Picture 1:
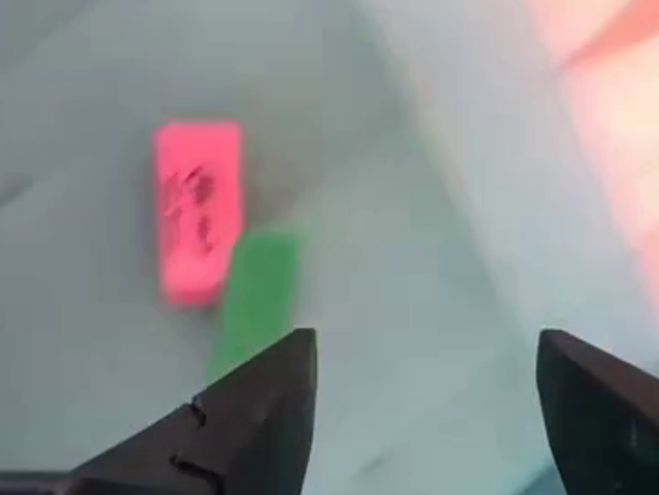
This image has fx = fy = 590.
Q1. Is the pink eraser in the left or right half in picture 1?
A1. left

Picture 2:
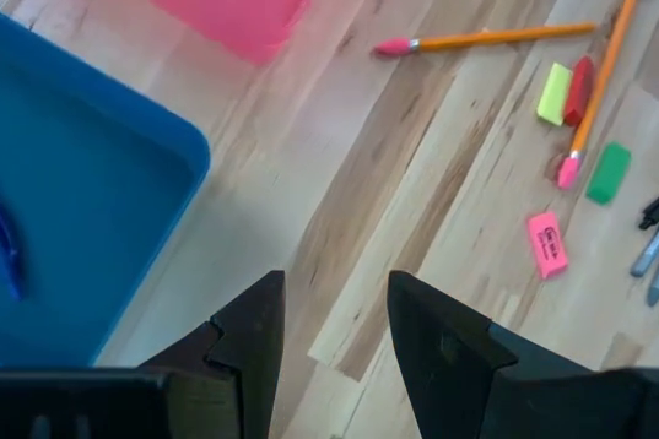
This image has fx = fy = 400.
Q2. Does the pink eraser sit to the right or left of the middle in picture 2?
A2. right

